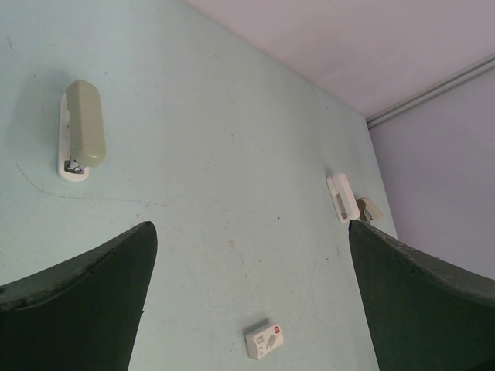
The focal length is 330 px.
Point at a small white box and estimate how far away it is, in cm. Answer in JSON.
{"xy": [264, 339], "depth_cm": 44.1}
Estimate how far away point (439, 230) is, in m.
0.884
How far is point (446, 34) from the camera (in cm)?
75.2
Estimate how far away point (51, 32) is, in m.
0.392
